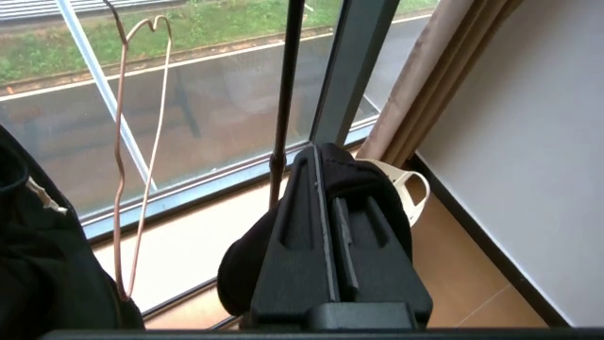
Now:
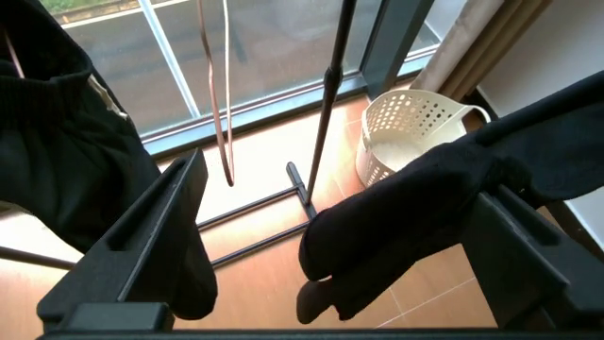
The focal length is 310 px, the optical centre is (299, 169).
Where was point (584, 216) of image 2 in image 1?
[523, 266]
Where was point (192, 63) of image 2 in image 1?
[146, 138]
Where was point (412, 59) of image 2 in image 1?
[356, 128]
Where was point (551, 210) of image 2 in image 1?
[495, 261]
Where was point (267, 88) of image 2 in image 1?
[221, 160]
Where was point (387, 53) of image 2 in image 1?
[333, 125]
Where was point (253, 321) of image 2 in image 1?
out of view
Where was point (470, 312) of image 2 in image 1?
out of view
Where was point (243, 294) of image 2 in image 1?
out of view
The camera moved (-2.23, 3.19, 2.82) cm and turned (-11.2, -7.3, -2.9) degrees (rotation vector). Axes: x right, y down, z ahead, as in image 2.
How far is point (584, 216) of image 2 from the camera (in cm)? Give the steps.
Same point in image 1: (523, 266)
Lens distortion: small
With the camera's turn undone = (523, 266) rotated by (11.2, 7.3, 2.9) degrees = (572, 222)
Disparity in x = 572 - 584 = -12 px
Pixels from centre = 572 - 299 = 273 px
Depth = (focal length * move right - pixels from centre * move ahead) / disparity = (310 * (-2.23) - 273 * 2.82) / (-12) = (-691.3 - 769.86) / (-12) = -1461.16 / (-12) = 121.8 cm
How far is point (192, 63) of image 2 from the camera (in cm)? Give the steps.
Same point in image 1: (146, 138)
Lens distortion: small
With the camera's turn undone = (146, 138) rotated by (11.2, 7.3, 2.9) degrees = (191, 71)
Disparity in y = 71 - 63 = 8 px, too small to triangulate
Depth ≈ 115.7 cm
